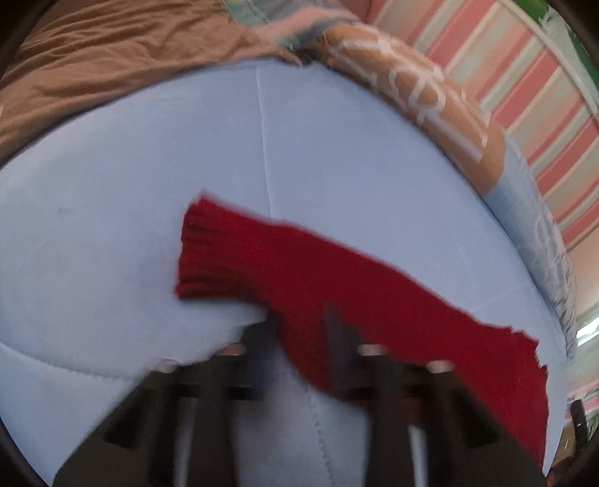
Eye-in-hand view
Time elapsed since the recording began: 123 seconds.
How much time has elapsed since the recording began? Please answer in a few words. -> 123 seconds
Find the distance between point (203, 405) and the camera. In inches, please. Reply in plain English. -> Roughly 2.0 inches from the viewpoint.
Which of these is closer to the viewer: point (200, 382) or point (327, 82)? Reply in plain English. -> Point (200, 382) is nearer.
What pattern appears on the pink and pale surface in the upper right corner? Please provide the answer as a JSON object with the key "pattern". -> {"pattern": "stripes"}
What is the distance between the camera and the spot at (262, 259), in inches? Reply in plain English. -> I'd say 5.1 inches.
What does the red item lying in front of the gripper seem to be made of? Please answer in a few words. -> Knitted fabric
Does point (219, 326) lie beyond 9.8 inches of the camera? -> no
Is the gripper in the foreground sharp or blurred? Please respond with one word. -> Blurred
